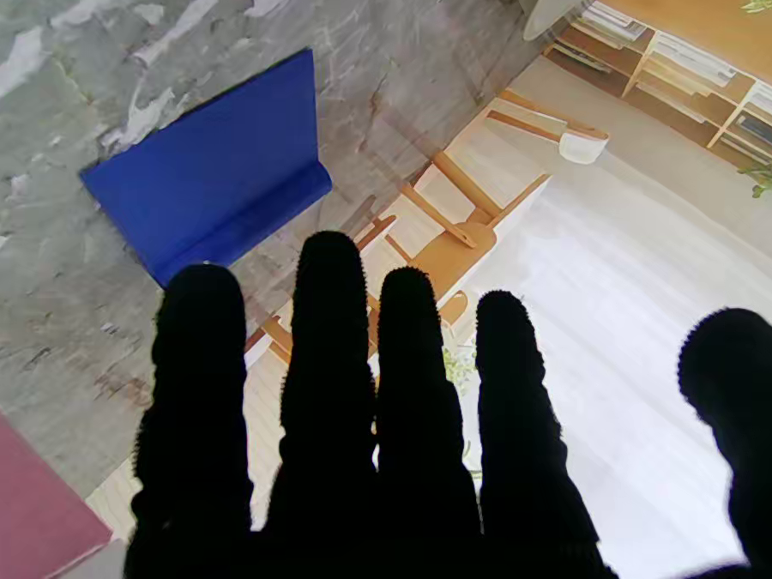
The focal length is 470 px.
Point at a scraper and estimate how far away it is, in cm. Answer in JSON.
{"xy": [220, 166], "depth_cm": 22.4}
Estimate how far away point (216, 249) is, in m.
0.252
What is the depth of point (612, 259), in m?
0.488
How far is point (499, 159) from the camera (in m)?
0.550
